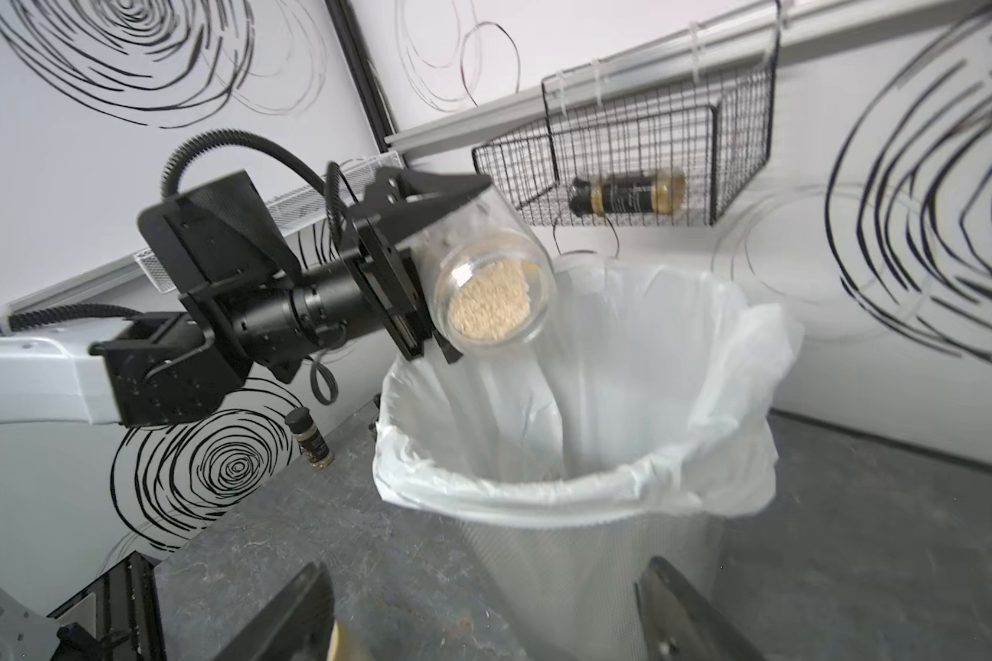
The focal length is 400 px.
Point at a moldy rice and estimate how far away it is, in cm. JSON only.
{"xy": [488, 300], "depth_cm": 25.0}
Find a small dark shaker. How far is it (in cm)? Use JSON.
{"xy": [313, 442], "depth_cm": 68.5}
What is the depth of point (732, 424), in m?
0.187
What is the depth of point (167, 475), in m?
0.681
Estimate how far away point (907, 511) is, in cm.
39.5
